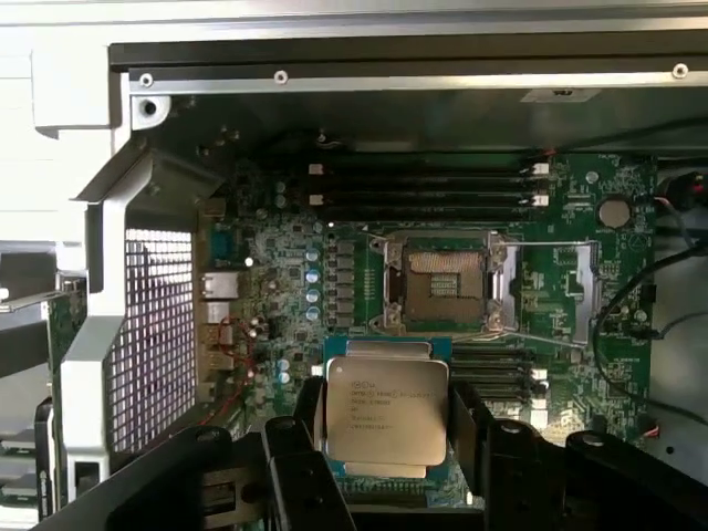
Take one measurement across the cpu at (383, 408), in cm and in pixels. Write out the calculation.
Actual size ~ 4.2 cm
Edge pixels: (382, 472), (386, 341)
Apparent size = sqrt((386 - 382)**2 + (472 - 341)**2) = 131 px
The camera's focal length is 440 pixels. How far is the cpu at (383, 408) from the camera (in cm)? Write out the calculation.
Depth = focal length * actual size / apparent size = 440 * 4.2 / 131 = 14.1 cm
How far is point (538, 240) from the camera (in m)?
0.30
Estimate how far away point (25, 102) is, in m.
0.33
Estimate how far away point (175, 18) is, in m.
0.15
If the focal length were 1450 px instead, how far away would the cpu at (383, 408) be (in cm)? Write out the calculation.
Depth = focal length * actual size / apparent size = 1450 * 4.2 / 131 = 46.5 cm
